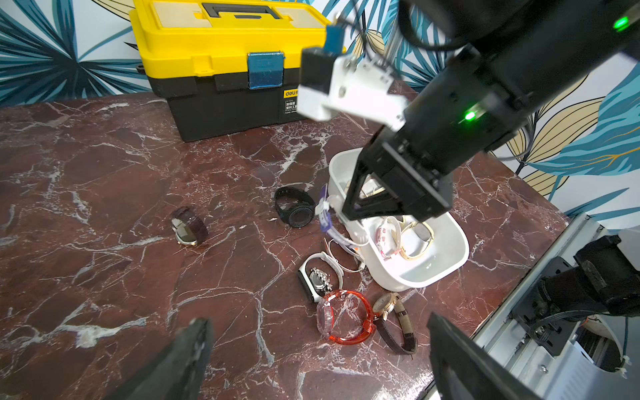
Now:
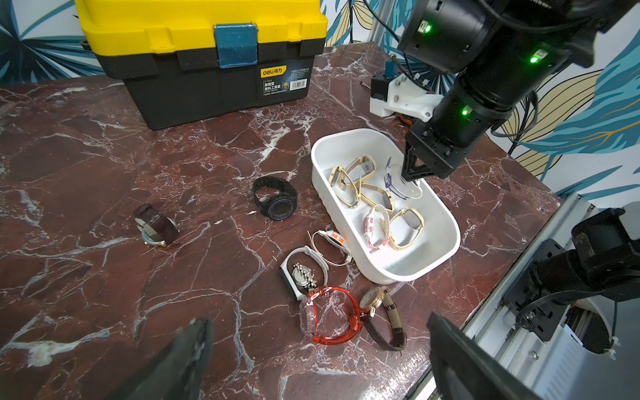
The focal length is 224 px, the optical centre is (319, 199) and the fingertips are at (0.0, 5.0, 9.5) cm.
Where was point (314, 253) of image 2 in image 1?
[330, 259]
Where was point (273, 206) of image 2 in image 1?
[293, 214]
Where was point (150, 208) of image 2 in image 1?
[187, 210]
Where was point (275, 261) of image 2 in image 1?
[294, 265]
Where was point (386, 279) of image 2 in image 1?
[398, 286]
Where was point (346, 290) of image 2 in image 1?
[360, 294]
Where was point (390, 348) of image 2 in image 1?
[402, 352]
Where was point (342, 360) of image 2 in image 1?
[356, 361]
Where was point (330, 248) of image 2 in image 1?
[344, 255]
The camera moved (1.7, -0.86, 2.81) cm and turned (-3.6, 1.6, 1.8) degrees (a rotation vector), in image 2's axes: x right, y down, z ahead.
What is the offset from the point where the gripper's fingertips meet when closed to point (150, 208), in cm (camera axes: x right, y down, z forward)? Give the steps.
Same point in image 1: (187, 210)
Lens distortion: small
Without the rotation = (187, 210) rotated by (3.6, -1.6, -1.8) degrees = (179, 200)
Disparity in x = 179 - 150 = 29 px
Pixels from centre = 179 - 319 = -140 px
Depth = (focal length * move right - pixels from centre * move ahead) / disparity = (224 * 1.7 - (-140) * 2.81) / 29 = (380.8 - (-393.4)) / 29 = 774.2 / 29 = 26.7 cm
Right of the camera = (x - centre x) * depth / focal length = (150 - 319) * 26.7 / 224 = -20.1 cm
Down from the camera = (y - centre y) * depth / focal length = (208 - 199) * 26.7 / 224 = 1.1 cm
Offset = (right, down, depth) - fingertips = (-20.1, 1.1, 26.7) - (0.0, 5.0, 9.5) = (-20.1, -3.9, 17.2) cm
If I closed now, would that point be between the fingertips? no
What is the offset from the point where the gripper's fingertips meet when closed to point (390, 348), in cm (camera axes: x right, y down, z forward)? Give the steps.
Same point in image 1: (402, 352)
Lens distortion: small
Without the rotation = (402, 352) rotated by (3.6, -1.6, -1.8) degrees = (396, 328)
Disparity in y = 328 - 348 = -20 px
Pixels from centre = 328 - 199 = 129 px
Depth = (focal length * move down - pixels from centre * move ahead) / disparity = (224 * (-0.86) - 129 * 2.81) / (-20) = (-192.64 - 362.49) / (-20) = -555.13 / (-20) = 27.8 cm
Right of the camera ≈ 8.8 cm
Down from the camera ≈ 17.4 cm
Offset = (right, down, depth) - fingertips = (8.8, 17.4, 27.8) - (0.0, 5.0, 9.5) = (8.8, 12.4, 18.3) cm
If I closed now, would that point be between the fingertips? no
